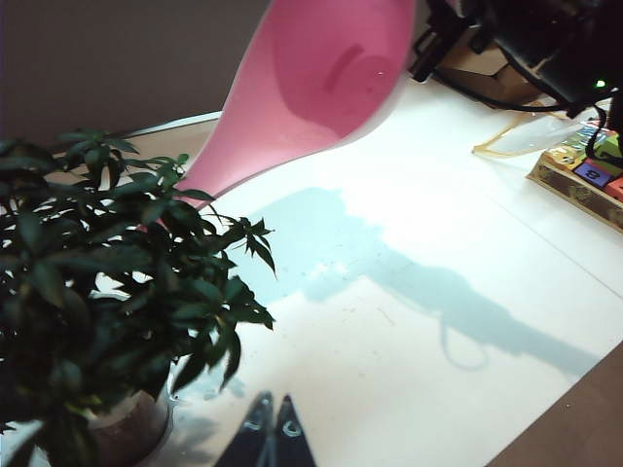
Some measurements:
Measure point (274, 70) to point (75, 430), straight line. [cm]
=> Around 30.0 centimeters
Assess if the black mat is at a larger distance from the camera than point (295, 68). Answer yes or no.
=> Can't see any black mat
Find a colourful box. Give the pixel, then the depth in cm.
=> (584, 174), 79.1 centimeters
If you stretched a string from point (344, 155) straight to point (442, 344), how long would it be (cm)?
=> Around 40.7 centimeters
